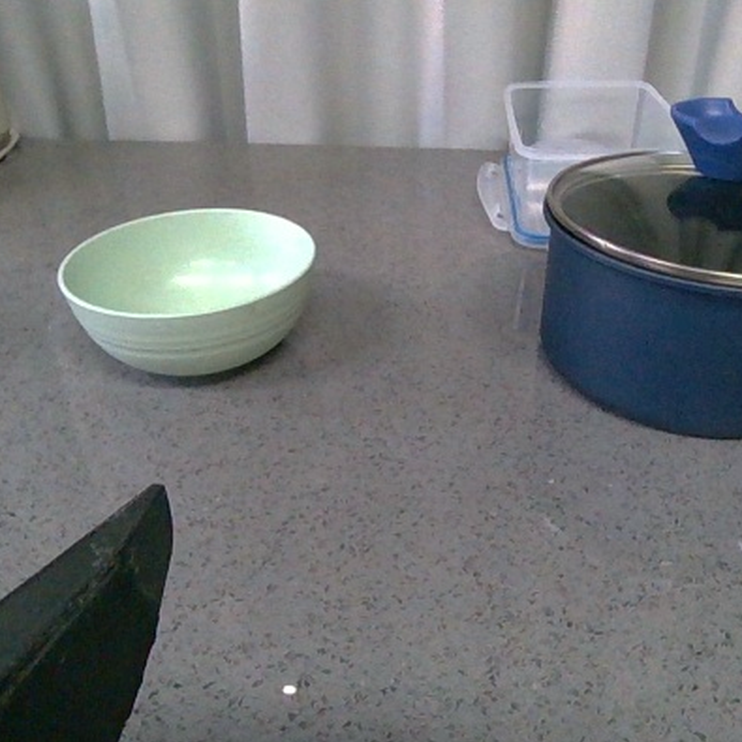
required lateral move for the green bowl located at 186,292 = Left.
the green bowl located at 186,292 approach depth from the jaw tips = 32.9cm.
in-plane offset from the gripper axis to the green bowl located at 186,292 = Left 14.0cm, down 13.3cm.
